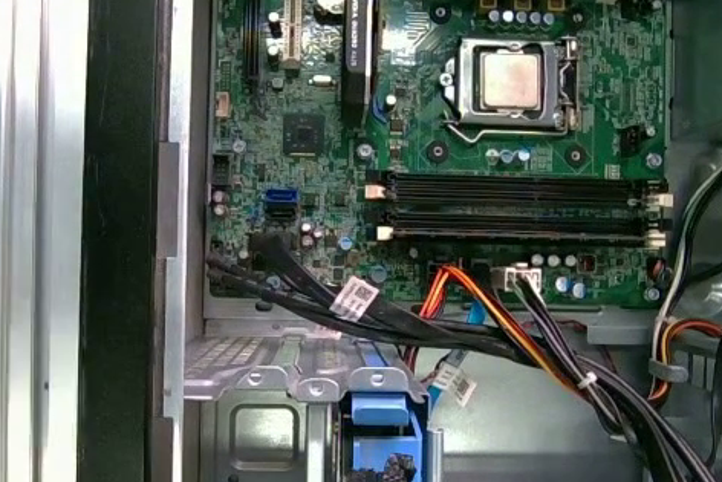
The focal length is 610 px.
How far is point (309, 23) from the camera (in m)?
0.319
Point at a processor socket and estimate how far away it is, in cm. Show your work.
Location: (516, 86)
Endpoints: (444, 84), (577, 86)
Size in the image = sqrt((577 - 444)**2 + (86 - 84)**2) = 133 px
True size ~ 7.3 cm
Depth = focal length * true size / size in the image = 610 * 7.3 / 133 = 33.5 cm
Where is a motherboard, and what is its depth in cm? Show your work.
Location: (444, 55)
Endpoints: (214, 95), (667, 95)
Size in the image = 667 - 214 = 453 px
True size ~ 24.4 cm
Depth = focal length * true size / size in the image = 610 * 24.4 / 453 = 32.9 cm
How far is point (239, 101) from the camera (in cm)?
31.8
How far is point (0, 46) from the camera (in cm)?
33.1
